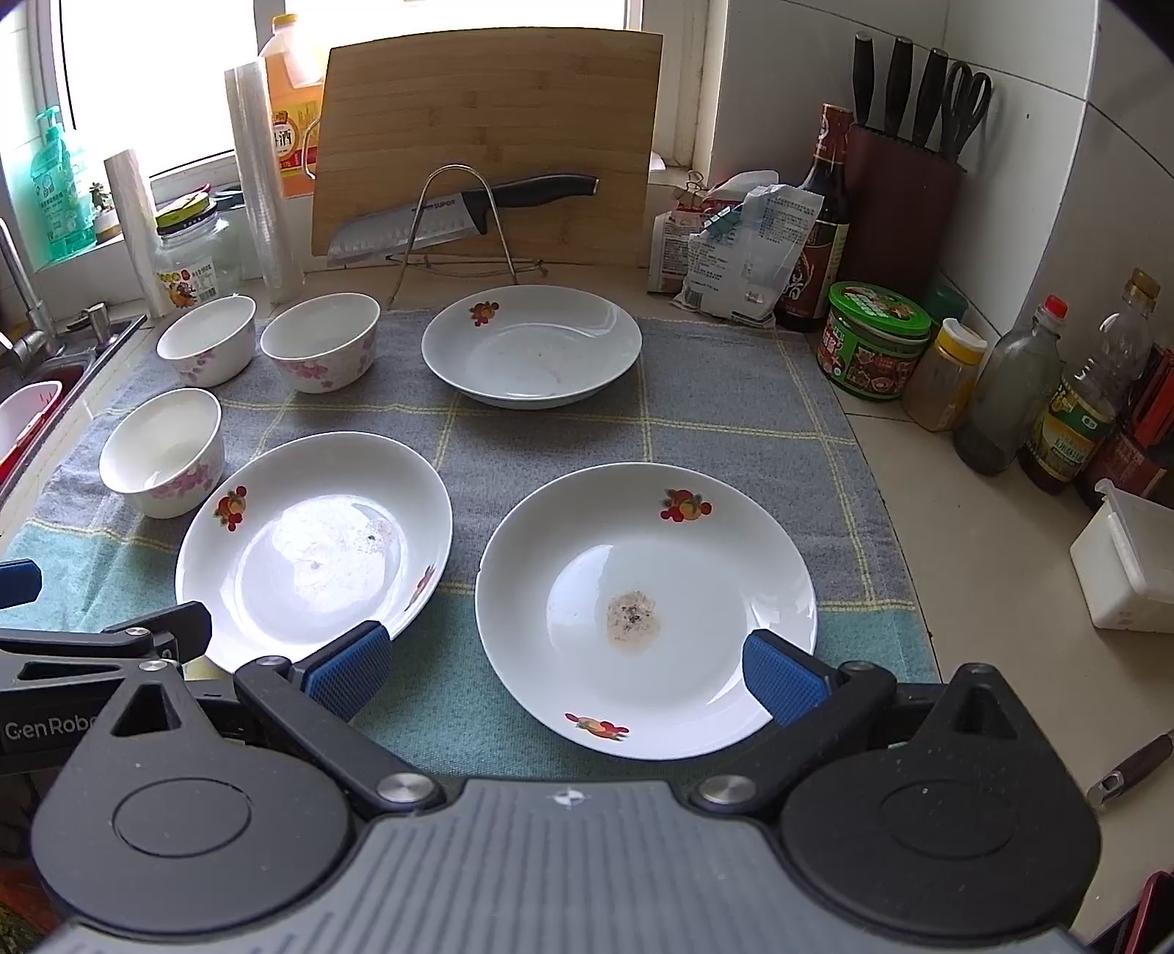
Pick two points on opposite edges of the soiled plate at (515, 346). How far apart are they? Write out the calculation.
Real size ~ 17.6 cm
Opposite edges: (422, 347), (640, 347)
Size in the image = 640 - 422 = 218 px
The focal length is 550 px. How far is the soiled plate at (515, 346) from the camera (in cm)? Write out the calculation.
Depth = focal length * real size / size in the image = 550 * 17.6 / 218 = 44.4 cm
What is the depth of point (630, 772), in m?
0.244
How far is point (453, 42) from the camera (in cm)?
38.6
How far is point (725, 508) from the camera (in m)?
0.324
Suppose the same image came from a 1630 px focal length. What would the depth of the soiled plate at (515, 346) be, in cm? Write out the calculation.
Depth = focal length * real size / size in the image = 1630 * 17.6 / 218 = 131.6 cm
